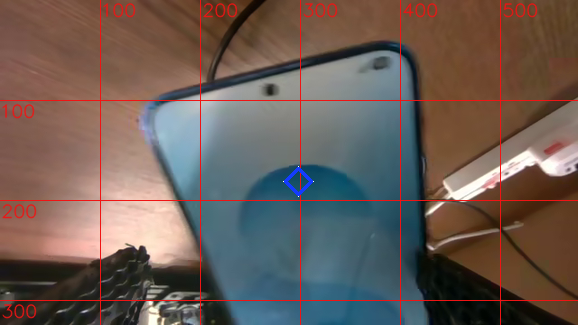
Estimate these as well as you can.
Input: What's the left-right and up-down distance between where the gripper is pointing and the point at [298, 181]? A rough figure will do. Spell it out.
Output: Zero centimetres to the right; three centimetres up
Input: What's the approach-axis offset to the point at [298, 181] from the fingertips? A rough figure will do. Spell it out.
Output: One centimetre
